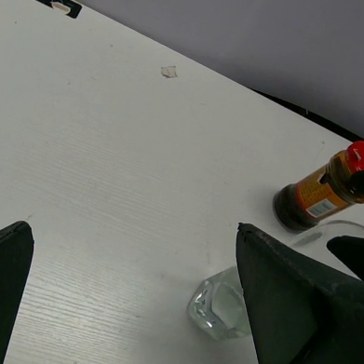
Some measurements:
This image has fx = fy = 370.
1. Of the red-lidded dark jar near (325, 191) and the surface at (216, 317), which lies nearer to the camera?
the surface at (216, 317)
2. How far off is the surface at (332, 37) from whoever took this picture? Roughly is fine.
about 0.57 meters
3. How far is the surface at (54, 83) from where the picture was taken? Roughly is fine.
about 0.44 meters
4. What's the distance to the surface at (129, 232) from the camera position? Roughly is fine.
about 0.40 meters
